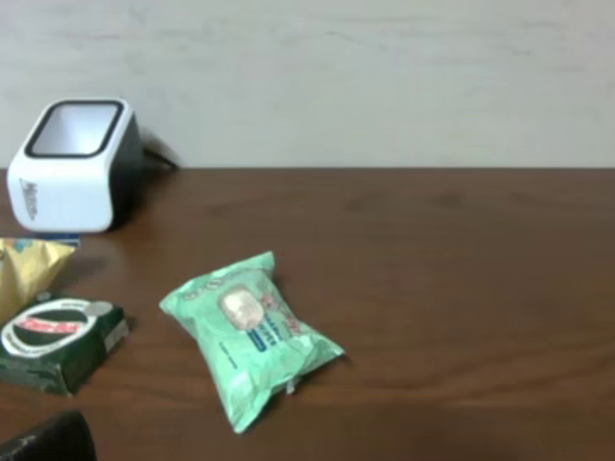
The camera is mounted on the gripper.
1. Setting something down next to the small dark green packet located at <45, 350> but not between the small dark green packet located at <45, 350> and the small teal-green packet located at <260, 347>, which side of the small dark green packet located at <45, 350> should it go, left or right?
left
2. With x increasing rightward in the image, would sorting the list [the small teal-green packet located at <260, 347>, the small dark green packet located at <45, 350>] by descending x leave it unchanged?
yes
